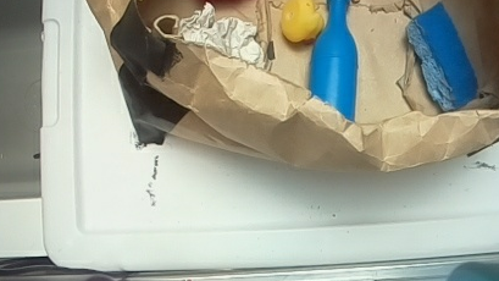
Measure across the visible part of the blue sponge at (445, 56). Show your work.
Real size ≈ 3.0 cm
Endpoints: (421, 67), (464, 49)
Size in the image = √((464 − 421)² + (67 − 49)²) = 47 px
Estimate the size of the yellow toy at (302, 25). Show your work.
Real size ≈ 3.1 cm
Endpoints: (289, 0), (310, 40)
Size in the image = √((310 − 289)² + (40 − 0)²) = 45 px
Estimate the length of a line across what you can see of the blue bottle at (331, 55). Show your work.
Real size ≈ 3.0 cm
Endpoints: (312, 55), (356, 55)
Size in the image = 356 − 312 = 44 px
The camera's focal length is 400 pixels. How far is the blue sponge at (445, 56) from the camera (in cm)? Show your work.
Depth = focal length × real size ÷ size in the image = 400 × 3.0 ÷ 47 = 25.5 cm
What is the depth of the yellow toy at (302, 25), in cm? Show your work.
Depth = focal length × real size ÷ size in the image = 400 × 3.1 ÷ 45 = 27.6 cm
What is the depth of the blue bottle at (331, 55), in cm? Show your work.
Depth = focal length × real size ÷ size in the image = 400 × 3.0 ÷ 44 = 27.3 cm
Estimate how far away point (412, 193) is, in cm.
28.7
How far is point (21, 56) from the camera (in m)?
0.31
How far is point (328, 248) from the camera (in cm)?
28.5
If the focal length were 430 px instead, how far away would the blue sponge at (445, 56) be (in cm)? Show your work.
Depth = focal length × real size ÷ size in the image = 430 × 3.0 ÷ 47 = 27.4 cm
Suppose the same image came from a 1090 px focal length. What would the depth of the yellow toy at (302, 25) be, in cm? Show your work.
Depth = focal length × real size ÷ size in the image = 1090 × 3.1 ÷ 45 = 75.1 cm
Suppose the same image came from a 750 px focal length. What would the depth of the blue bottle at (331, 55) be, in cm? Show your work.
Depth = focal length × real size ÷ size in the image = 750 × 3.0 ÷ 44 = 51.1 cm
